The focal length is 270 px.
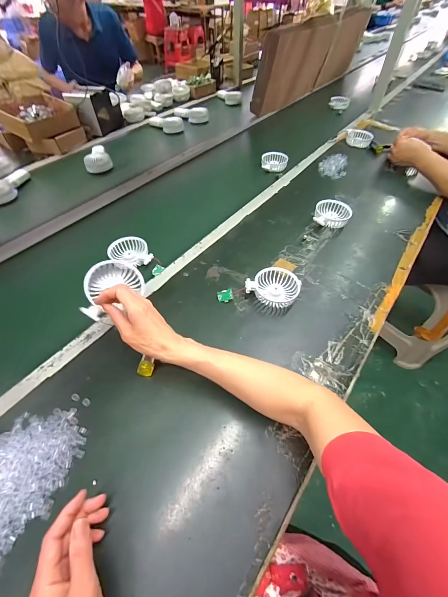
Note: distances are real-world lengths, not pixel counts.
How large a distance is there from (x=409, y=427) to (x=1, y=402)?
1.323 m

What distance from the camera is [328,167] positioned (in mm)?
868

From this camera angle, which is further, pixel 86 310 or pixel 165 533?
pixel 86 310

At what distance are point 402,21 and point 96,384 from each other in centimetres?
159.9

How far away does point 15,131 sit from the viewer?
0.984 m

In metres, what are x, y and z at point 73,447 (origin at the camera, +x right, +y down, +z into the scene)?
(-0.209, 0.207, 0.372)

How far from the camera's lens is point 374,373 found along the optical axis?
1167mm

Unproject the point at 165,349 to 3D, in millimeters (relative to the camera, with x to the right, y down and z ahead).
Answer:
(-81, 71, 375)

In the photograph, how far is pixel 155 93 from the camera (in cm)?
133.3

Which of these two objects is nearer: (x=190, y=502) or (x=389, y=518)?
(x=389, y=518)

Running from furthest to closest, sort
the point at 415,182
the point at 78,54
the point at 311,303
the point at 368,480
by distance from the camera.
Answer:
the point at 78,54 > the point at 415,182 > the point at 311,303 > the point at 368,480

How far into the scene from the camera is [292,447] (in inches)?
15.10

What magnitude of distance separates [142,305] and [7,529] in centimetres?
30.4

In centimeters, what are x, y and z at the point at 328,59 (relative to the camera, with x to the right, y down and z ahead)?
(52.2, -119.1, 133.3)

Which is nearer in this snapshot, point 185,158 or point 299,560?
point 299,560

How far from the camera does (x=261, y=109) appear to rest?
1.161 metres

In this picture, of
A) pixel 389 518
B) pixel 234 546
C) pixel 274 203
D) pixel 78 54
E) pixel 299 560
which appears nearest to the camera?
pixel 389 518

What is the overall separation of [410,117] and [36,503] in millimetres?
2011

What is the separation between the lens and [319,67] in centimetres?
130.0

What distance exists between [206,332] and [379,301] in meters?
0.363

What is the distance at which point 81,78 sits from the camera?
132.3 cm

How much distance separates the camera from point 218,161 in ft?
3.398

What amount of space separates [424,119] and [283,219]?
1.471 m
